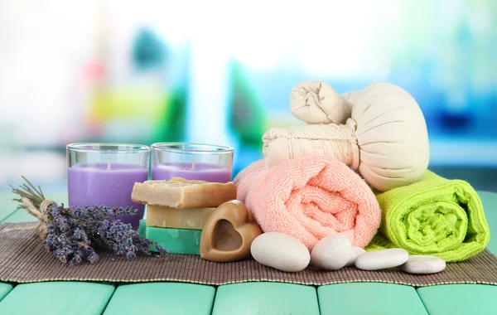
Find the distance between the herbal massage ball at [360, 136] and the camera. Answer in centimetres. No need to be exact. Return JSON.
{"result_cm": 88}
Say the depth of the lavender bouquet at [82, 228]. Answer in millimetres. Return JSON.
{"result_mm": 826}
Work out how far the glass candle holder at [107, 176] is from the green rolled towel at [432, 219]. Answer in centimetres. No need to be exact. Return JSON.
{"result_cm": 31}
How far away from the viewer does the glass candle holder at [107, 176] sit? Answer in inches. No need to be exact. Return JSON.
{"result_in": 37}
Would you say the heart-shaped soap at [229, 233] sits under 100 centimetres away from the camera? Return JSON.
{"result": true}
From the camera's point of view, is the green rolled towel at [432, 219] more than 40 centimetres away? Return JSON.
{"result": true}
